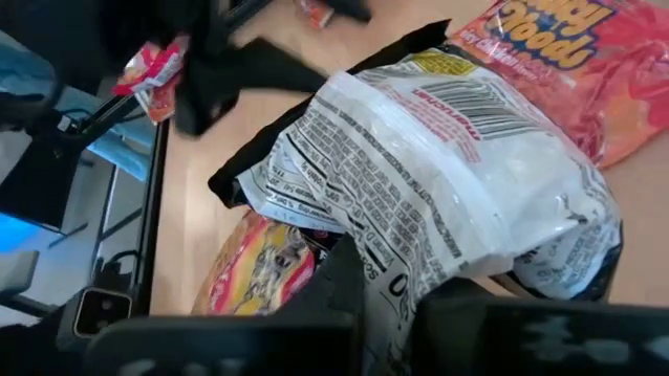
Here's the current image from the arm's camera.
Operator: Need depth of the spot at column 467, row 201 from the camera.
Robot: About 7.2 cm from the camera.
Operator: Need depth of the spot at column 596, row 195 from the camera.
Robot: About 8.0 cm from the camera.
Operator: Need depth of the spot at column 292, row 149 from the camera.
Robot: About 10.8 cm from the camera.
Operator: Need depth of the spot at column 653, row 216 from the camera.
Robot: About 16.8 cm from the camera.
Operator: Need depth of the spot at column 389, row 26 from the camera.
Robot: About 35.2 cm from the camera.
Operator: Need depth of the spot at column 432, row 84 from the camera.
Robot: About 9.7 cm from the camera.
